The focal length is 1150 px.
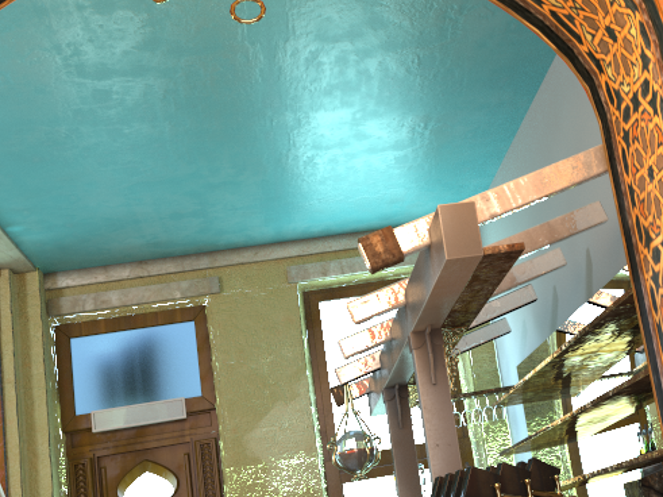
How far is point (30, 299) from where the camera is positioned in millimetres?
11757

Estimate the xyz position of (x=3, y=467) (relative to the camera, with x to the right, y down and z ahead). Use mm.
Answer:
(-2925, 2013, 11061)

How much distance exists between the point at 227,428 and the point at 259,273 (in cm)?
163

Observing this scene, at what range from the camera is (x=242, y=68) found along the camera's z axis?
791cm

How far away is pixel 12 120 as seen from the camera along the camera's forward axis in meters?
8.28

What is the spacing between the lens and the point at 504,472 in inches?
218

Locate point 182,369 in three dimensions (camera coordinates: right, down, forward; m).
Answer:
(-1.45, 1.24, 12.11)

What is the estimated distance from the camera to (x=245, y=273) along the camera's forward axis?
40.1 ft

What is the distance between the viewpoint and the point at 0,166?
9.09 m

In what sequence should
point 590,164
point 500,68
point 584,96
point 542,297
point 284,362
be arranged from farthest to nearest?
point 284,362 → point 542,297 → point 500,68 → point 584,96 → point 590,164

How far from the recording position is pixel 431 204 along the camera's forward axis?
11687 mm

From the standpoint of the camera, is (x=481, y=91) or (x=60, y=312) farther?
(x=60, y=312)

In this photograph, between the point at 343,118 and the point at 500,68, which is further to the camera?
the point at 343,118

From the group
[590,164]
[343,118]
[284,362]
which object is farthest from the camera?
[284,362]

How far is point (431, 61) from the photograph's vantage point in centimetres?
821

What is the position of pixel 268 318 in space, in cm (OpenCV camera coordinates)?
(-60, 72, 1210)

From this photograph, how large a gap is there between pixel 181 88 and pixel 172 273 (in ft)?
14.2

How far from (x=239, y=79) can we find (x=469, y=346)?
3.56m

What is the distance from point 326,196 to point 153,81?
3.27 meters

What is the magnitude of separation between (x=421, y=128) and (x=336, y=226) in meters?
2.64

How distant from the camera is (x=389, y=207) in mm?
11570

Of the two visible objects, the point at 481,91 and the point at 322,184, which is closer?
the point at 481,91

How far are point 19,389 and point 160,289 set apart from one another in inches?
64.6
